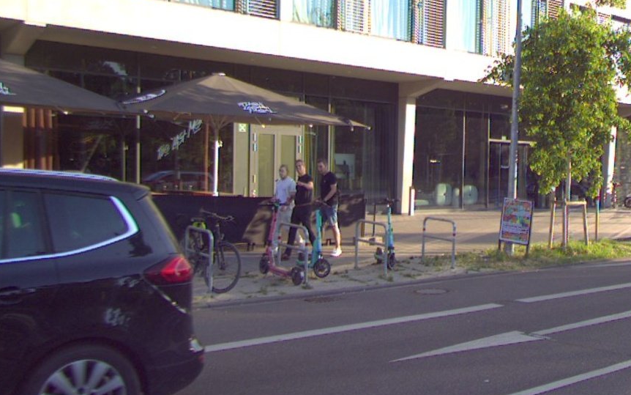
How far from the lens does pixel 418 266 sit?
12900 millimetres

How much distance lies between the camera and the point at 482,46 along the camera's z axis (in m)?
23.2

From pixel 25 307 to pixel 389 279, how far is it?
8.05 meters

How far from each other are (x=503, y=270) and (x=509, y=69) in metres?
5.56

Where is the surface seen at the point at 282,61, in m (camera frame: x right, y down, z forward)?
(-0.84, -3.63, 20.64)

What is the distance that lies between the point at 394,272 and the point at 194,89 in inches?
229

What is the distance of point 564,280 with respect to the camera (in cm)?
1139

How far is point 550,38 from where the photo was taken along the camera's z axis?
13.7 m

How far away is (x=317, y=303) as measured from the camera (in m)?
9.75

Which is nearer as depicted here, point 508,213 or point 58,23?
point 508,213

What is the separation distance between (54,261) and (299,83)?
17830 mm

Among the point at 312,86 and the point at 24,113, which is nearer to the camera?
the point at 24,113

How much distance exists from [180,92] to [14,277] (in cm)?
1094

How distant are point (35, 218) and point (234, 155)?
54.1 ft

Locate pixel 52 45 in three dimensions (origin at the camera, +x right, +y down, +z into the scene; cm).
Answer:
(-603, -344, 1832)

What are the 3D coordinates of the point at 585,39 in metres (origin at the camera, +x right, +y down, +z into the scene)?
(5.93, -3.35, 15.20)

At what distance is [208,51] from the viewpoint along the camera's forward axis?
63.3 ft

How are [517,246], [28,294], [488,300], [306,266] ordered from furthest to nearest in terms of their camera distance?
1. [517,246]
2. [306,266]
3. [488,300]
4. [28,294]

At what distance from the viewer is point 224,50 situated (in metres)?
18.9

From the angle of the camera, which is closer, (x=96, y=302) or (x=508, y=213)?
(x=96, y=302)

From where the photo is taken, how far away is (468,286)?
1109cm

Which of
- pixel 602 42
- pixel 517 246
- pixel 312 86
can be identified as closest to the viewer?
pixel 602 42

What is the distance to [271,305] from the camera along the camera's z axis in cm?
980
